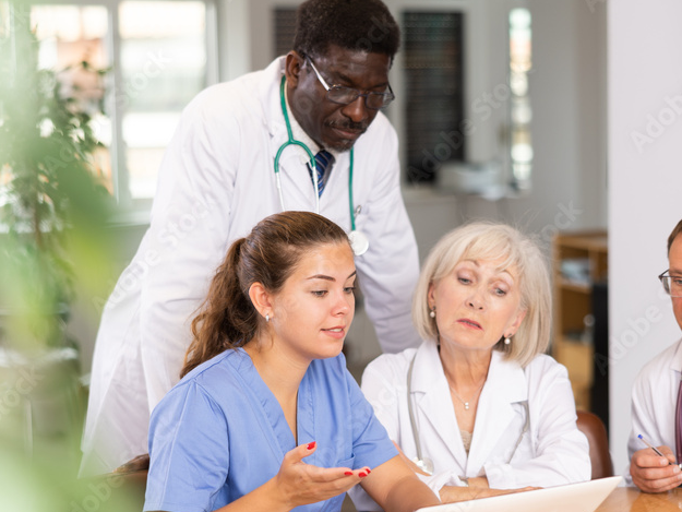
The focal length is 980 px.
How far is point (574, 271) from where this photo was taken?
5.78 metres

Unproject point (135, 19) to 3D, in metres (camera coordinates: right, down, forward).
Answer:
(-1.32, -1.53, 6.52)

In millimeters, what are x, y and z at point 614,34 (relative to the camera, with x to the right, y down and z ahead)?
(960, -776, 3437)

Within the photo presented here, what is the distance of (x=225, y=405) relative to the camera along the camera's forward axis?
172 centimetres

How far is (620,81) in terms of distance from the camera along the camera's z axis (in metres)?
3.44

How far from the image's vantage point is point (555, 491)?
4.43 ft

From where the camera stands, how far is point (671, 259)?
2.09m

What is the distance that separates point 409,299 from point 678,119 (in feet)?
4.41

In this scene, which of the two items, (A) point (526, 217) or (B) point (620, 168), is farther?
(A) point (526, 217)

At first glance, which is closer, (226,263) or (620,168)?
(226,263)

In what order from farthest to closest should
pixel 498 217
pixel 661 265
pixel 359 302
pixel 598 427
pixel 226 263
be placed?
pixel 498 217 > pixel 359 302 > pixel 661 265 > pixel 598 427 > pixel 226 263

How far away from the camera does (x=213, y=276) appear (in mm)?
1952

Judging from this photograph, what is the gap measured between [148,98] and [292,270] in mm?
4938

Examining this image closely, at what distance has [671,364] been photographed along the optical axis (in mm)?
2184

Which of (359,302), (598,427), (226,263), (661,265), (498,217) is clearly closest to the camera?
(226,263)

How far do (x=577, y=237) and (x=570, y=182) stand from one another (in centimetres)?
118

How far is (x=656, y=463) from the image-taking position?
1.91 m

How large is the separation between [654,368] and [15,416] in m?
2.04

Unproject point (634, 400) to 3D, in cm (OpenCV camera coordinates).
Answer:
(68, 33, 223)

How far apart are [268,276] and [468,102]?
634 cm

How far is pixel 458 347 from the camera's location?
2.25 metres

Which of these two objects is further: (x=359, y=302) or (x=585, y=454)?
(x=359, y=302)

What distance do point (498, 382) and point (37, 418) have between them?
193 centimetres
